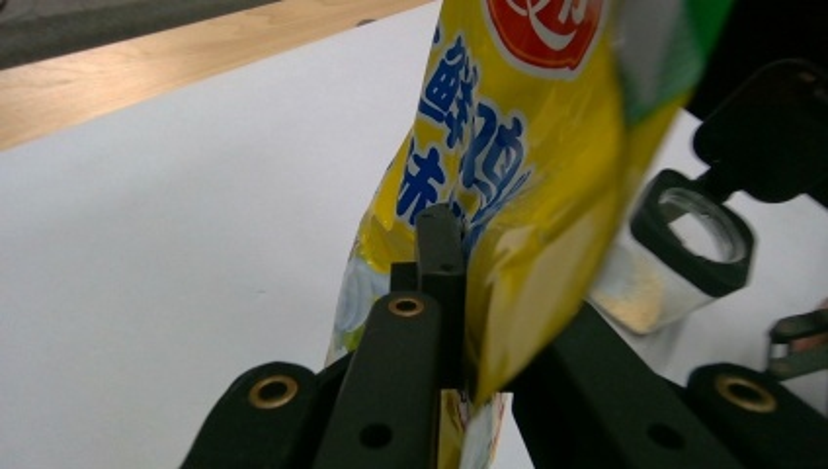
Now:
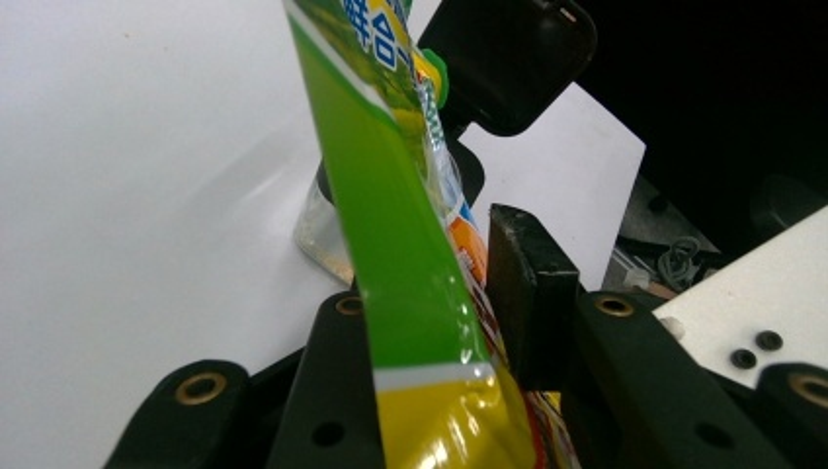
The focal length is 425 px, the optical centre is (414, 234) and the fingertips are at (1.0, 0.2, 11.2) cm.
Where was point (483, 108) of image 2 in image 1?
[751, 180]
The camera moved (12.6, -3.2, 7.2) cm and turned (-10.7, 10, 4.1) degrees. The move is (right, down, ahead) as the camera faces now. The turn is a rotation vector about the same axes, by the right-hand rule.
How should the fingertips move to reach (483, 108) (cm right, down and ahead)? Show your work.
Match in image 1: (751, 180)
Lens distortion: small
Without the rotation = (751, 180) rotated by (10.7, -10, -4.1) degrees = (648, 87)
Disparity in x = 648 - 483 = 165 px
Pixels from centre = 648 - 414 = 234 px
Depth = (focal length * move right - pixels from centre * move ahead) / disparity = (425 * 12.6 - 234 * 7.2) / 165 = (5355 - 1684.8) / 165 = 3670.2 / 165 = 22.2 cm
Right of the camera = (x - centre x) * depth / focal length = (483 - 414) * 22.2 / 425 = 3.6 cm
Down from the camera = (y - centre y) * depth / focal length = (108 - 234) * 22.2 / 425 = -6.6 cm
Offset = (right, down, depth) - fingertips = (3.6, -6.6, 22.2) - (1.0, 0.2, 11.2) = (2.6, -6.8, 11.0) cm
Is that point where the fingertips would close? no
